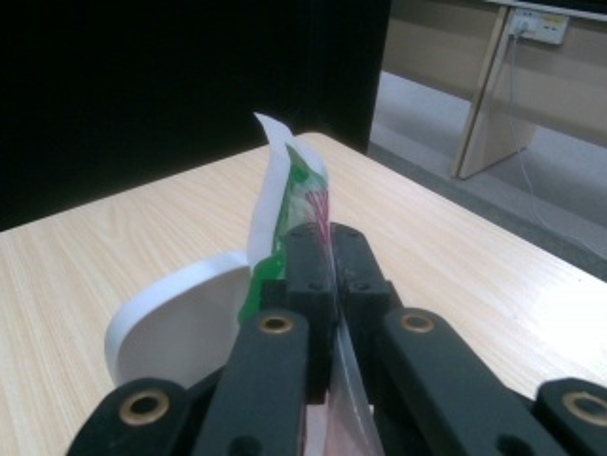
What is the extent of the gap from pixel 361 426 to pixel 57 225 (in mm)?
475

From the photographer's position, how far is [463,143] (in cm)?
181.6

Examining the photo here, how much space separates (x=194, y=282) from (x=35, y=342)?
0.887 feet

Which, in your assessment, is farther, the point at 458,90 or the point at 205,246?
the point at 458,90

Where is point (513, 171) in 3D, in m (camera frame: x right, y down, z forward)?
(1.000, -0.268, 2.017)

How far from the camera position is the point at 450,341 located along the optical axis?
6.6 centimetres

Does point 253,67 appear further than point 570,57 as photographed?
No

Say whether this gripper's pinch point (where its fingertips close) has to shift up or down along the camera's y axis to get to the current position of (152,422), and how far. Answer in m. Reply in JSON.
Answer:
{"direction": "down", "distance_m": 0.019}

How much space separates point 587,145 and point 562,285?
2.281 meters

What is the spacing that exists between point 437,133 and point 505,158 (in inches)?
14.93

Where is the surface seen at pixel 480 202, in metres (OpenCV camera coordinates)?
(0.755, -0.109, 1.796)

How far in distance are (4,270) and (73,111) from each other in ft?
1.743

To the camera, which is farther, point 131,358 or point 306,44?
point 306,44

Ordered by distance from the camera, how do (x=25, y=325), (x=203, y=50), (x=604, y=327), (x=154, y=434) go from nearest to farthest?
(x=154, y=434)
(x=25, y=325)
(x=604, y=327)
(x=203, y=50)

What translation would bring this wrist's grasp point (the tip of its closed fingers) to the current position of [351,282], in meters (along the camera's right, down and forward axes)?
(0.007, 0.004, -0.029)

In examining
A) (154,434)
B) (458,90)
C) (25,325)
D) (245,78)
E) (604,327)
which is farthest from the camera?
(458,90)

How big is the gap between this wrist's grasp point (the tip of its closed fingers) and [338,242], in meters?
0.009

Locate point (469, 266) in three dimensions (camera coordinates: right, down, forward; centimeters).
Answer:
(17.0, 4.0, 43.1)

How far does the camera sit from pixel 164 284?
14.2 cm

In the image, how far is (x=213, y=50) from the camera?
3.261ft

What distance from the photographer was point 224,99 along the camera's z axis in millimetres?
1080

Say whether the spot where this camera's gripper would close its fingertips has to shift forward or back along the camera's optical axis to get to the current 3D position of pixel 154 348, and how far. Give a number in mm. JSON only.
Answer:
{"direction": "forward", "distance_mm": 34}

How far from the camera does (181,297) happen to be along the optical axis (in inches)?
5.59

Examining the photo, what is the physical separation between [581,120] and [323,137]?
129.3 cm

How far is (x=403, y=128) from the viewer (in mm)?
2354

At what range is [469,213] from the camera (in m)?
0.506

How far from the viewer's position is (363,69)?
1.393 meters
